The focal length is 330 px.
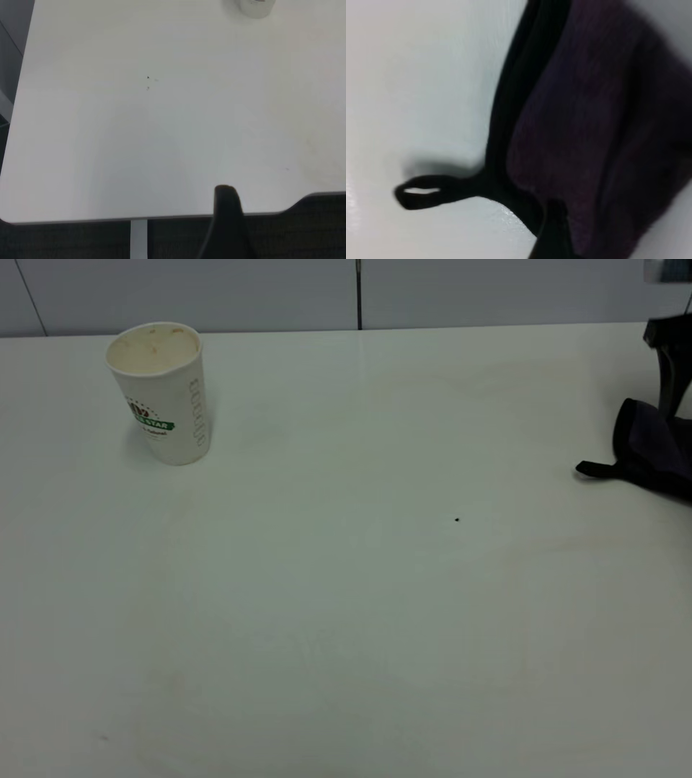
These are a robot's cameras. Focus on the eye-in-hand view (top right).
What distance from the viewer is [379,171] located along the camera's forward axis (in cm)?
20.4

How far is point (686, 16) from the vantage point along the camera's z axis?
0.499ft

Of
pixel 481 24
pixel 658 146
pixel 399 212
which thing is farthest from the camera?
pixel 399 212

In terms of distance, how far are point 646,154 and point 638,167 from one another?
0.033ft

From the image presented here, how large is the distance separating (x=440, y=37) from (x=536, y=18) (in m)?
0.047

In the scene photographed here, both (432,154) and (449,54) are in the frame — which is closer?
(449,54)

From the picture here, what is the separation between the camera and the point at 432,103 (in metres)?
0.179

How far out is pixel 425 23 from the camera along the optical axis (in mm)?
158

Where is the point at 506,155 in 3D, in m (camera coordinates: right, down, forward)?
(-0.005, 0.014, 0.187)

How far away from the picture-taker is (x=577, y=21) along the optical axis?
0.153m

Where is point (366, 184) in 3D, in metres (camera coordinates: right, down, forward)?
(-0.094, 0.033, 0.210)

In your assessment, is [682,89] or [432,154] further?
[432,154]

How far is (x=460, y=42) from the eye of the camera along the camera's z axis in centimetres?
16.2

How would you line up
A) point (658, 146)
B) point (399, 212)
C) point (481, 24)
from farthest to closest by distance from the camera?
point (399, 212), point (658, 146), point (481, 24)

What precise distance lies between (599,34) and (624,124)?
0.051 m

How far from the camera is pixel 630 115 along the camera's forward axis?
175 millimetres

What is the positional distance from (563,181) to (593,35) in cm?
8.4

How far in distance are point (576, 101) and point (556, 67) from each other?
0.069 feet

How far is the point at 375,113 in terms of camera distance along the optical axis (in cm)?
18.3

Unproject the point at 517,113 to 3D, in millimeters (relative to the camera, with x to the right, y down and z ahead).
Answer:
(1, -10, 176)

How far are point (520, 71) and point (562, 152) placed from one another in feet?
0.173

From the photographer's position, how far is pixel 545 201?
0.201 m
